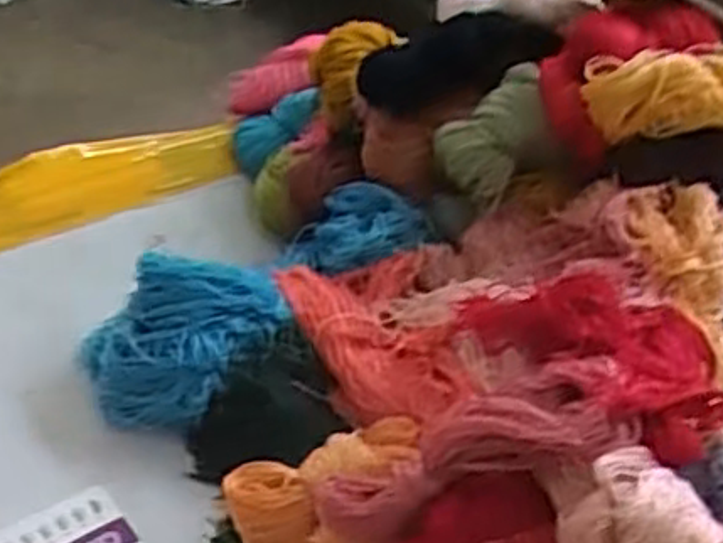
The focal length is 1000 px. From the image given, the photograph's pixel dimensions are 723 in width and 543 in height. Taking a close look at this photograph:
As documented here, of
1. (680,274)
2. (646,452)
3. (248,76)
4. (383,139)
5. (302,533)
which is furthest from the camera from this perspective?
(248,76)

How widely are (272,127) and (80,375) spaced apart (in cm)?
35.9

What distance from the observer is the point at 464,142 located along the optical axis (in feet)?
2.767

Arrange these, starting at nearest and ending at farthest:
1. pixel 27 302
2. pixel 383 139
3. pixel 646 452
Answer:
pixel 646 452
pixel 27 302
pixel 383 139

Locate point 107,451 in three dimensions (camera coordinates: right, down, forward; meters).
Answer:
(-0.191, 0.135, 0.737)

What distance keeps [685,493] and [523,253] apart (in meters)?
0.296

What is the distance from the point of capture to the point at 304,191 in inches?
38.10

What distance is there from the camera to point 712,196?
2.587 ft

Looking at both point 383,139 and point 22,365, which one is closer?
point 22,365

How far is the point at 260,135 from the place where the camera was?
1019 millimetres

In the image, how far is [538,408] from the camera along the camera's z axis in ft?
2.001

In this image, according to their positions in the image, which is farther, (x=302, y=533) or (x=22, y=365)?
(x=22, y=365)

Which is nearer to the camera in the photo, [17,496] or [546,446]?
[546,446]

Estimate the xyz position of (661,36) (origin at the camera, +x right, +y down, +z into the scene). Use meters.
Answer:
(0.238, -0.190, 0.833)

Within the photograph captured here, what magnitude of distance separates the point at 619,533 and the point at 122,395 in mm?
371

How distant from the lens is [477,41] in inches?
36.64

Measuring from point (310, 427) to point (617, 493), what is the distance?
0.257 meters

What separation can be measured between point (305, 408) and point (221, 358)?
0.074m

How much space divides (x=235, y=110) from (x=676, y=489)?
0.703 m

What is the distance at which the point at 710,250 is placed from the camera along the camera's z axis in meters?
0.751

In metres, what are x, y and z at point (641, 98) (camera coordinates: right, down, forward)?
(0.212, -0.133, 0.796)

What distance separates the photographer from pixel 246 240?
0.978m

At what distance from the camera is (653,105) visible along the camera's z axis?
0.795m
